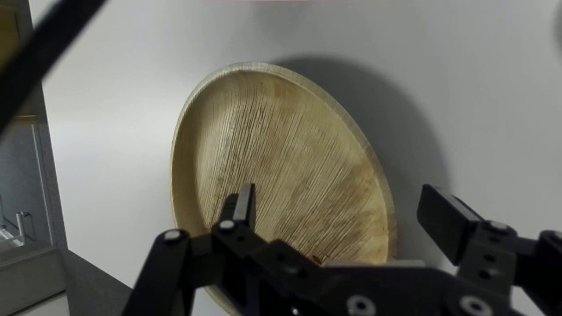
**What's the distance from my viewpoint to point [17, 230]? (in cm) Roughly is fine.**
293 cm

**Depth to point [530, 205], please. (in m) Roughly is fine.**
0.20 m

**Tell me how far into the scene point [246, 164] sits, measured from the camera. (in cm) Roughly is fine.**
30 cm

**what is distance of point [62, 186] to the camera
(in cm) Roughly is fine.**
60 cm

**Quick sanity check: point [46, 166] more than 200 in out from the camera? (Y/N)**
N

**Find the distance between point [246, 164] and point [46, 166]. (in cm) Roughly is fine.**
271 cm

